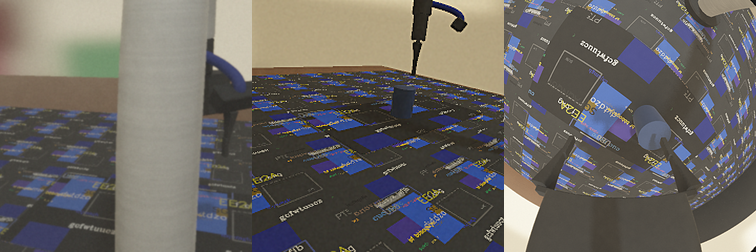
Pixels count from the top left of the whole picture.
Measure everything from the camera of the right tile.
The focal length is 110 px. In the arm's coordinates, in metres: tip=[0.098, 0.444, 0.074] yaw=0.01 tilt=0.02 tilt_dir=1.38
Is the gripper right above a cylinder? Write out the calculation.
Cylinder: pixel (650, 127)
Going straight down, the gripper lands at: (618, 109)
Gap right in the picture ≈ 0.047 m
Gap up in the picture ≈ 0.001 m
Picture right, in the arm's axes = (cos(yaw), sin(yaw)) = (cos(0.01), sin(0.01)) = (1.000, 0.010)
Picture up, in the arm's axes = (-sin(yaw), cos(yaw)) = (-0.010, 1.000)
Move = gap right * picture right + gap up * picture up = 0.047 * (1.000, 0.010) + 0.001 * (-0.010, 1.000) = (0.047, 0.001) m
New position = tip + move = (0.098, 0.444) + (0.047, 0.001) = (0.145, 0.445) m
Length of the move = sqrt(0.047^2 + 0.001^2) = 0.047 m
Lined up (within 0.02 m)? 0.047 >= 0.02, so no
